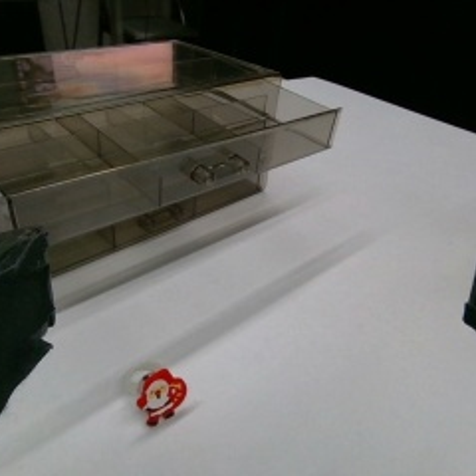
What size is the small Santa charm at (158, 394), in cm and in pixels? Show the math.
Real size ≈ 2.2 cm
Edges: (140, 405), (183, 381)
Size in pixels = √((183 − 140)² + (405 − 381)²) = 49 px
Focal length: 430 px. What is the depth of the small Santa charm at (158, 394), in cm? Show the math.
Distance from the camera = focal length × real size ÷ size in pixels = 430 × 2.2 ÷ 49 = 19.3 cm
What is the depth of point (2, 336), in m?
0.074
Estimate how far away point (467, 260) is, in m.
0.333
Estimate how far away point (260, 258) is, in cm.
31.1
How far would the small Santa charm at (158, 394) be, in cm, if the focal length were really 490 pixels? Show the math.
Distance from the camera = focal length × real size ÷ size in pixels = 490 × 2.2 ÷ 49 = 22.0 cm
